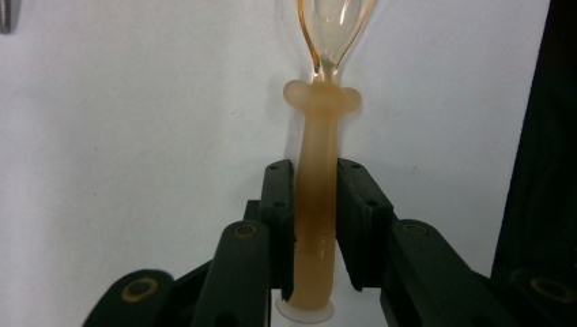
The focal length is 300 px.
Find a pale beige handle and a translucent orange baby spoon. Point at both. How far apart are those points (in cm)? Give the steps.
Pale beige handle: pixel (325, 101), depth ≈ 8.5 cm
Translucent orange baby spoon: pixel (334, 18), depth ≈ 8.5 cm
Gap in the image plane ≈ 2.4 cm
Depth gap = 8.5 − 8.5 = 0.0 cm
Straight-line distance = √(gap in the image plane² + depth gap²) = √(2.4² + 0.0²) = 2.4 cm
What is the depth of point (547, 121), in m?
0.103
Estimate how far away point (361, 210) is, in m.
0.070
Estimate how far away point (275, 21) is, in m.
0.103
